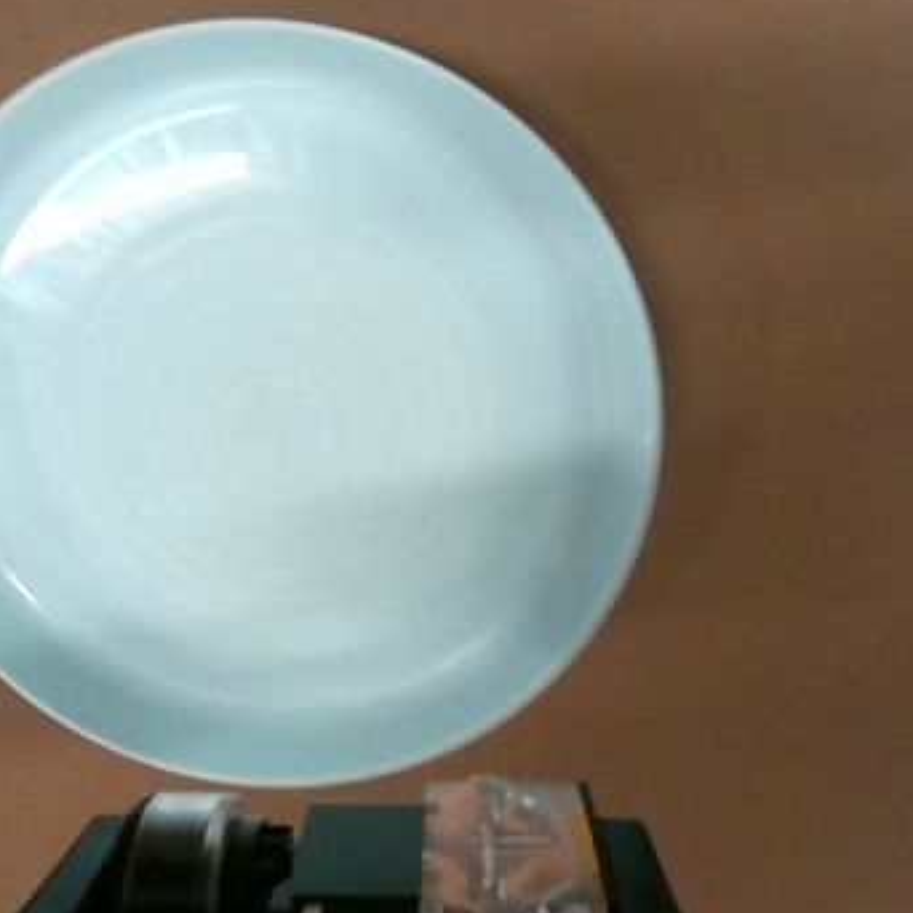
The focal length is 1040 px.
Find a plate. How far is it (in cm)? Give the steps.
Pixel: (265, 372)
Edge pixels: (265, 22), (265, 783)
Span in pixels = 783 - 22 = 761 px
Physical span ≈ 18.4 cm
Depth = focal length * physical span / span in pixels = 1040 * 18.4 / 761 = 25.1 cm
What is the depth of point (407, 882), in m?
0.128
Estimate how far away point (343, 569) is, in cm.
27.0
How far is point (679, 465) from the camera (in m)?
0.268
